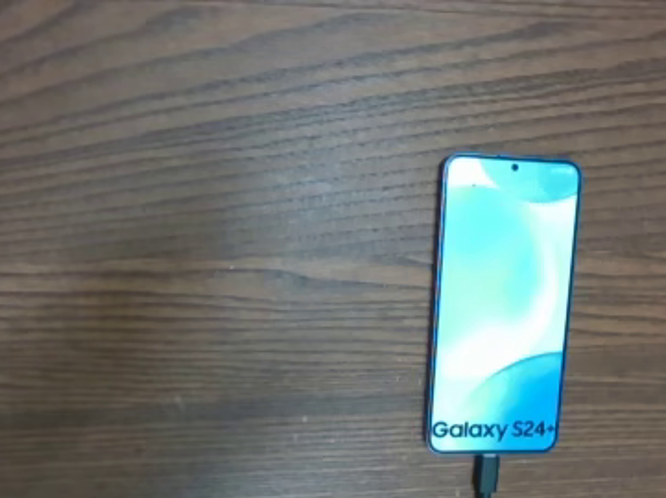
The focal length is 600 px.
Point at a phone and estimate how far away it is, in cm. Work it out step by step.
Pixel: (510, 194)
Edge pixels: (491, 452), (513, 158)
Size in pixels = √((513 - 491)² + (452 - 158)²) = 295 px
Physical size ≈ 15.6 cm
Distance = focal length · physical size / size in pixels = 600 · 15.6 / 295 = 31.7 cm
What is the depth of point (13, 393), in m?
0.29
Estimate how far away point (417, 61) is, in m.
0.30
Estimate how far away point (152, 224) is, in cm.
29.2
